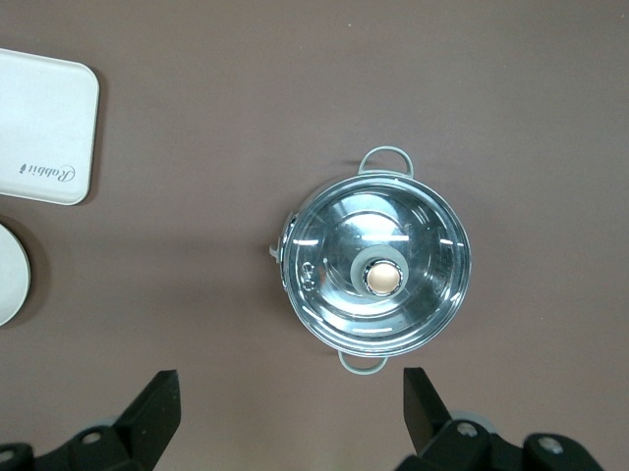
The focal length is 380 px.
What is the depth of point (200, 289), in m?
0.626
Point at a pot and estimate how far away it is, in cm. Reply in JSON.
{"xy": [371, 252], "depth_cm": 45.1}
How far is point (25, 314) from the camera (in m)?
0.631
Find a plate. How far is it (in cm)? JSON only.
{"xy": [49, 95], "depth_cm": 58.2}
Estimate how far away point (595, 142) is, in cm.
59.4
